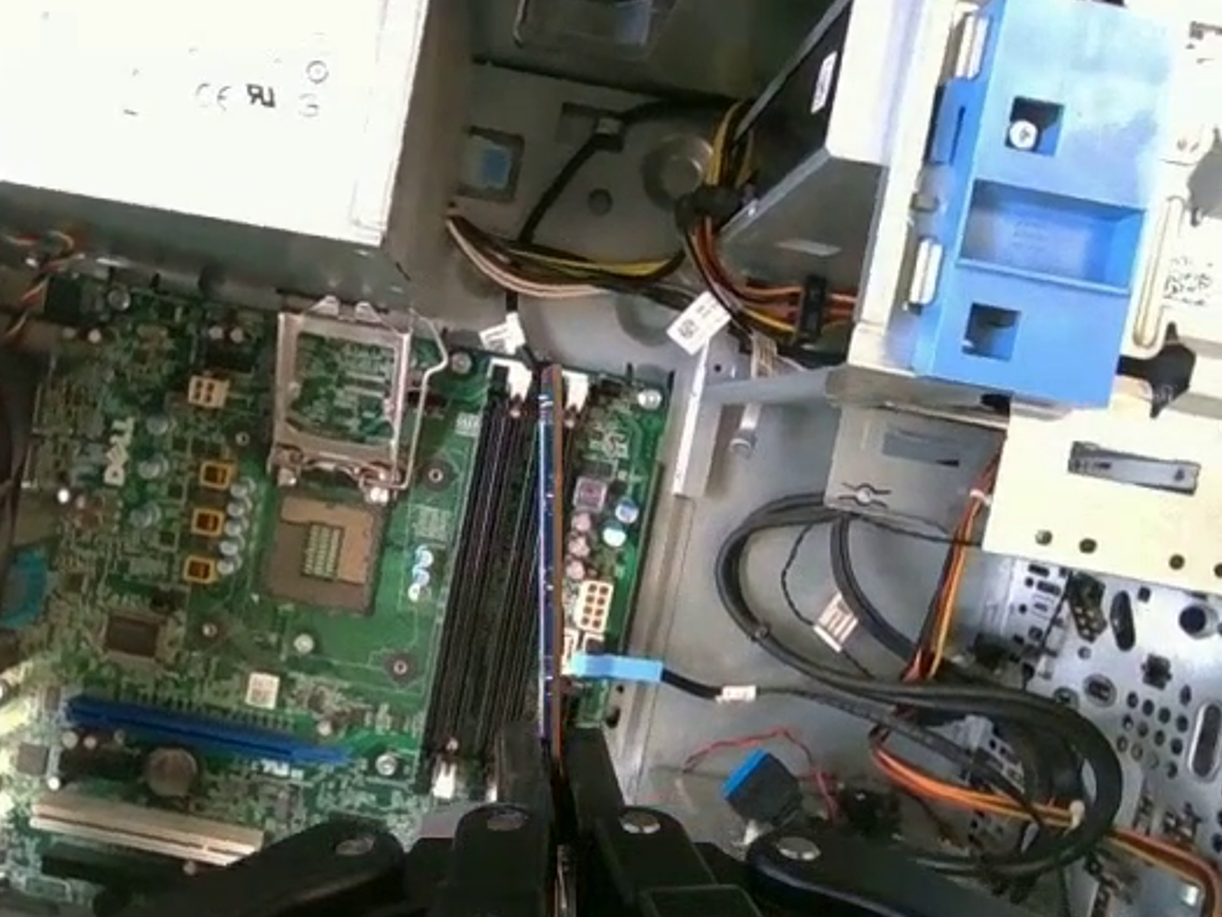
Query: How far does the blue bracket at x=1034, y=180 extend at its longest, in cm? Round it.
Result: about 8 centimetres
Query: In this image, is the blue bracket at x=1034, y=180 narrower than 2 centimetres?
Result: no
